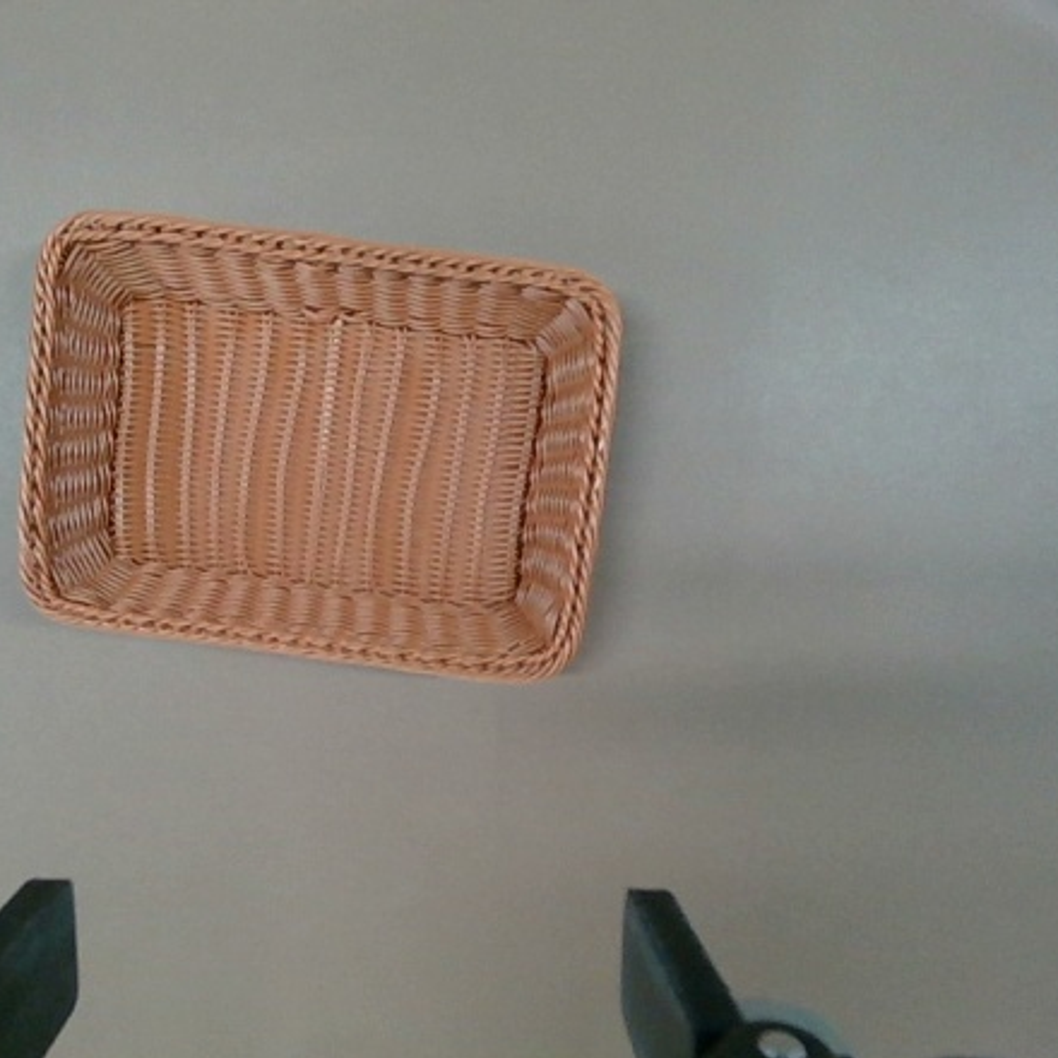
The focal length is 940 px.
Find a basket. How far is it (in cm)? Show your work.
Location: (318, 446)
Edge pixels: (29, 408), (601, 483)
Size in the image = √((601 − 29)² + (483 − 408)²) = 577 px
Physical size ≈ 34.4 cm
Distance = focal length × physical size / size in the image = 940 × 34.4 / 577 = 56.0 cm
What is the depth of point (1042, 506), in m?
0.61
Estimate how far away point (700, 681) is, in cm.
62.8
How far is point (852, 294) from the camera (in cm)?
59.4
